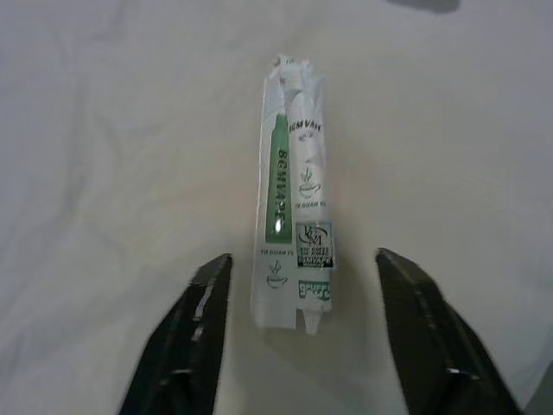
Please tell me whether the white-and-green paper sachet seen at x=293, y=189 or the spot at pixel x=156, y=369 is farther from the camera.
The white-and-green paper sachet seen at x=293, y=189.

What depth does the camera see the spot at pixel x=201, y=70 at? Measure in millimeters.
213 mm.

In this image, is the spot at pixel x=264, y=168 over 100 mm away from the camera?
Yes.

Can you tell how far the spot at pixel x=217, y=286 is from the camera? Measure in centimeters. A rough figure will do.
9 cm.

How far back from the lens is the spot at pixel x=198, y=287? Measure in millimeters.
89 mm.

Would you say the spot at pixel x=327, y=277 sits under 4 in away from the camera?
No.

